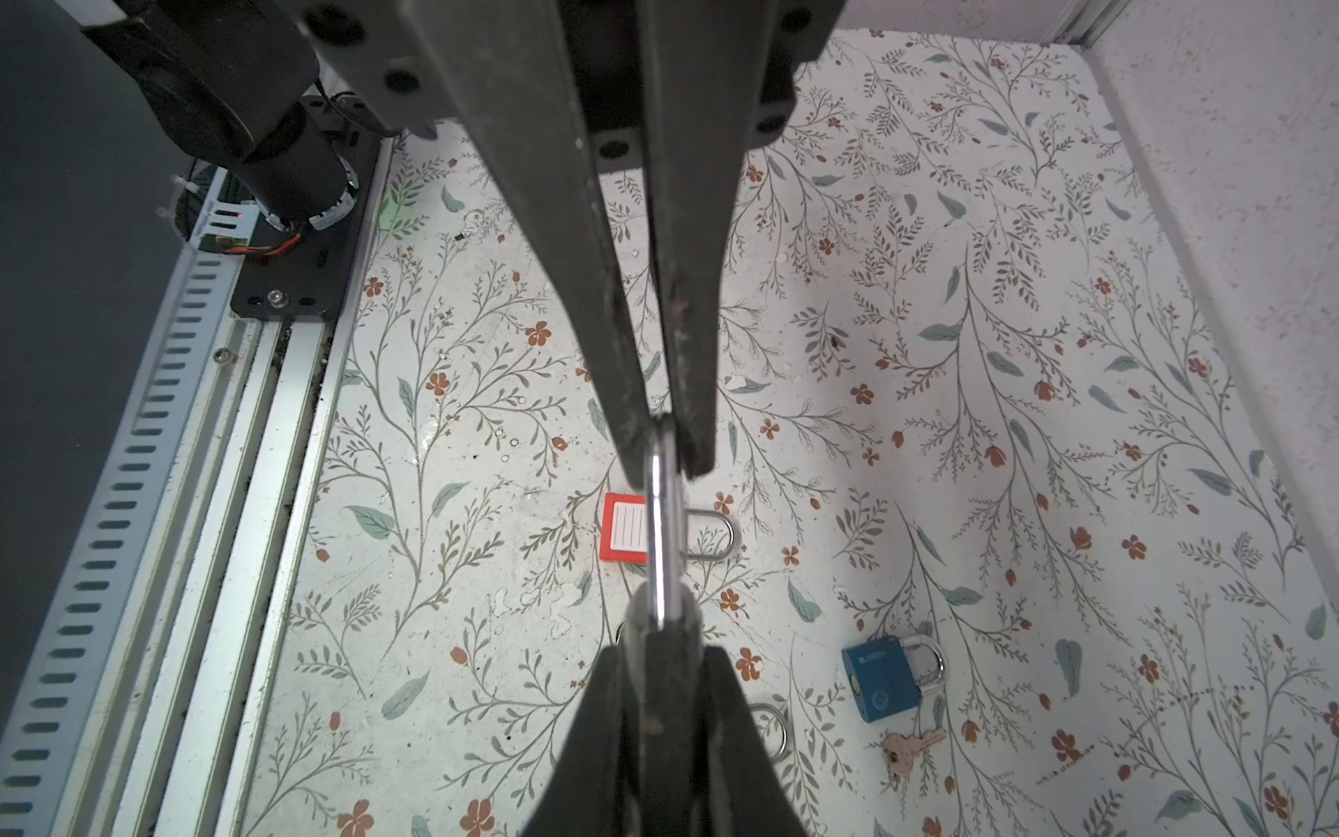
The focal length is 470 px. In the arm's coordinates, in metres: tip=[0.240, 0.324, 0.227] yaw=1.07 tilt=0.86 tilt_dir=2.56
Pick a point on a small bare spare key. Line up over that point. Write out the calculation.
Small bare spare key: pixel (909, 746)
Spot straight below the gripper: (629, 628)
Error right in the picture: about 0.168 m
Error up in the picture: about -0.062 m
Picture right, in the arm's axes = (cos(yaw), sin(yaw)) = (cos(1.07), sin(1.07)) = (0.480, 0.877)
Picture up, in the arm's axes = (-sin(yaw), cos(yaw)) = (-0.877, 0.480)
Move = error right * picture right + error up * picture up = 0.168 * (0.480, 0.877) + (-0.062) * (-0.877, 0.480) = (0.135, 0.118) m
Target = tip + move = (0.240, 0.324) + (0.135, 0.118) = (0.375, 0.442) m
Distance to move = sqrt(0.135^2 + 0.118^2) = 0.179 m
Lined up before the move (within 0.02 m)? 0.179 >= 0.02, so no
